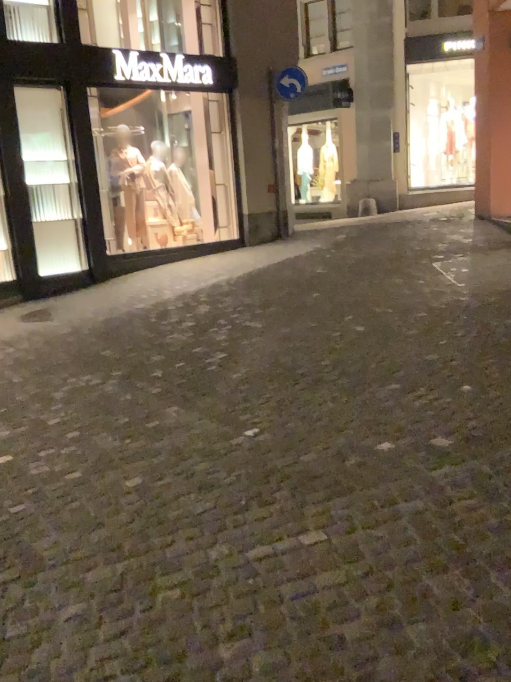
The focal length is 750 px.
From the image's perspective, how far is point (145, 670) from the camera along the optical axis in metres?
2.21

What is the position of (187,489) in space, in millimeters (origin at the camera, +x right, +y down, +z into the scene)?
(-312, 688, 3474)

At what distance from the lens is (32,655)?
2.38m

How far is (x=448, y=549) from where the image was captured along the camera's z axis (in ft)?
8.46

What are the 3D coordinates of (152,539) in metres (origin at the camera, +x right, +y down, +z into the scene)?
(-0.42, 0.80, 3.04)

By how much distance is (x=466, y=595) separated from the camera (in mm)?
2296

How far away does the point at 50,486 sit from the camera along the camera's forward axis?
3790mm

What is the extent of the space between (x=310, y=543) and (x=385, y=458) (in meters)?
0.77

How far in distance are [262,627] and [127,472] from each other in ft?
5.39

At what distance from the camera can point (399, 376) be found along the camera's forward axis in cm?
446

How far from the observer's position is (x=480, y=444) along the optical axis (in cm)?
340

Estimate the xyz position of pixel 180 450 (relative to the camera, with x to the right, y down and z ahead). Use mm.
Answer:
(-395, 583, 3980)

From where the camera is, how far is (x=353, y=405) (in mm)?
4159

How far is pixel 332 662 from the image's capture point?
2094 mm
